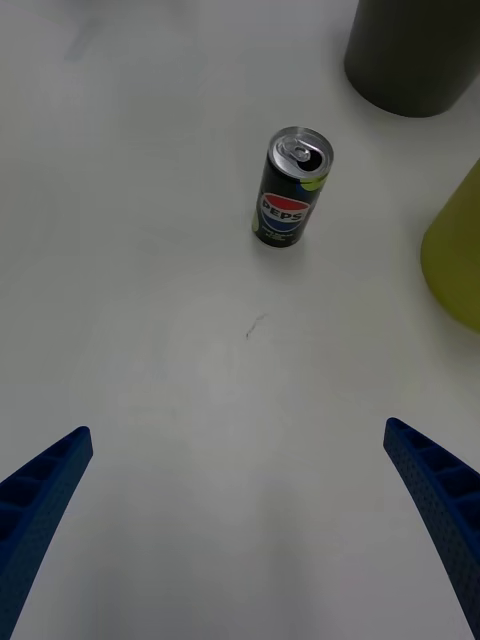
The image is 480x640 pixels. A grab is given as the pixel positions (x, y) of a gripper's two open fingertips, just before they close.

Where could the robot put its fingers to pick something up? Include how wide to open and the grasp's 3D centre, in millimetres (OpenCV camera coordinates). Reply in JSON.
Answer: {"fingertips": [[250, 162], [333, 193]], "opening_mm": 74, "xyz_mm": [47, -123, 333]}

